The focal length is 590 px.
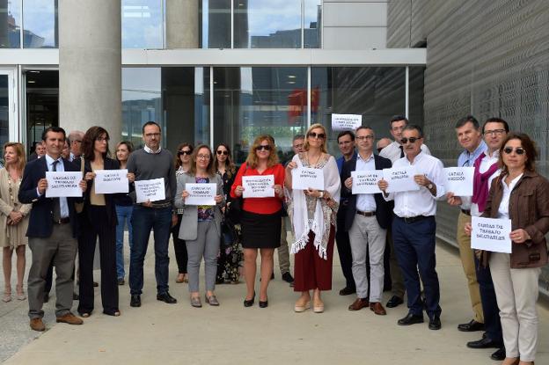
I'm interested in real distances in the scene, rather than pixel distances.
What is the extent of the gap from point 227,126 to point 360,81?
10.6 feet

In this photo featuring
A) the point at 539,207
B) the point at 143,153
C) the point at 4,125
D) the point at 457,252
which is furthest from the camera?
the point at 4,125

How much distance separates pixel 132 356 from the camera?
16.7ft

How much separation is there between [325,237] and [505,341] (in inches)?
91.0

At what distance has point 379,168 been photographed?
6602mm

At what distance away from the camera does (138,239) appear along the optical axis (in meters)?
6.88

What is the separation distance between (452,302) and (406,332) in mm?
1454

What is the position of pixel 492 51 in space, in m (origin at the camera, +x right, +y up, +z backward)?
(3.19, 1.92, -8.62)

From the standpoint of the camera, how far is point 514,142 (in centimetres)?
449

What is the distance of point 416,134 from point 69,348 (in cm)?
388

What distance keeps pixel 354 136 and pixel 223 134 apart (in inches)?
277

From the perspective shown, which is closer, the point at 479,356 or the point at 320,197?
the point at 479,356

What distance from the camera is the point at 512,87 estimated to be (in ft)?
25.2

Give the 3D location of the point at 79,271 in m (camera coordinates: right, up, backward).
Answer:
(-2.17, -0.99, -6.54)

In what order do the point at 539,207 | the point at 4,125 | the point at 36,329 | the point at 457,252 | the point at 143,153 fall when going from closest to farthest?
1. the point at 539,207
2. the point at 36,329
3. the point at 143,153
4. the point at 457,252
5. the point at 4,125

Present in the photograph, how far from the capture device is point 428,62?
42.4 ft

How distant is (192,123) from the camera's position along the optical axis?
13805 mm

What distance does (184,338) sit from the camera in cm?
564

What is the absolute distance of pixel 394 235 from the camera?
6070 mm

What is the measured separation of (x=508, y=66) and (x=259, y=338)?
5.01m

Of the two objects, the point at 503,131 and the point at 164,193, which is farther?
the point at 164,193

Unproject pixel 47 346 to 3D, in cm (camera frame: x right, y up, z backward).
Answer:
(-207, -150, -538)

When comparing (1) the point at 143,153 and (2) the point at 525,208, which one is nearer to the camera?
(2) the point at 525,208
